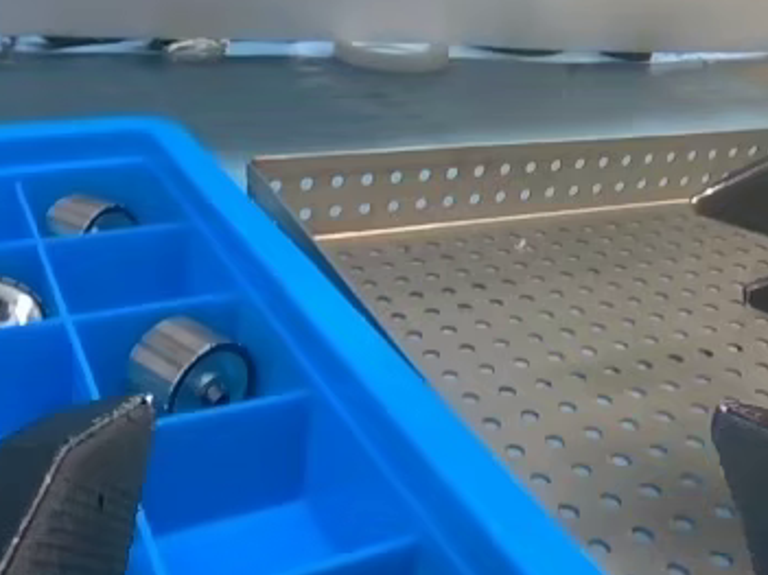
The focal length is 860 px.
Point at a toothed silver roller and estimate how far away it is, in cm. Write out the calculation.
Pixel: (189, 364)
Endpoints: (130, 365), (252, 365)
Size in the image = 252 − 130 = 122 px
Real size ≈ 3.5 cm
Distance from the camera = focal length × real size / size in the image = 860 × 3.5 / 122 = 24.7 cm
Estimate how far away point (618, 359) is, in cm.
32.4
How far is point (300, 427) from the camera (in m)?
0.226
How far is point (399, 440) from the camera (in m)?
0.189
